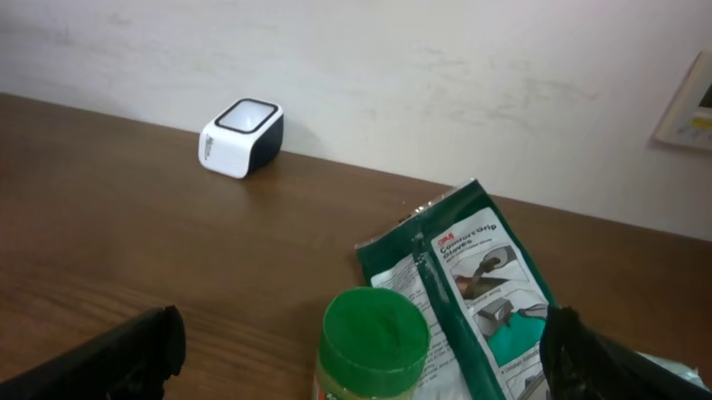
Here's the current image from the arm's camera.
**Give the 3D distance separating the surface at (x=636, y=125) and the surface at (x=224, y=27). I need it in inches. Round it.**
~25 inches

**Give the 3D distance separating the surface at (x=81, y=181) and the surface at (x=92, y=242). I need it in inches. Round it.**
~6 inches

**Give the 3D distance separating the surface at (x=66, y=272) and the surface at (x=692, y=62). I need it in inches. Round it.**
~30 inches

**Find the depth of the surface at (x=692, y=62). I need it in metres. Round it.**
That's 0.47 metres.

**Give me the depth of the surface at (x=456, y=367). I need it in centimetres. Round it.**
24 centimetres from the camera.

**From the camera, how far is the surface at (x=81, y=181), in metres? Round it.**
Somewhere near 0.47 metres.

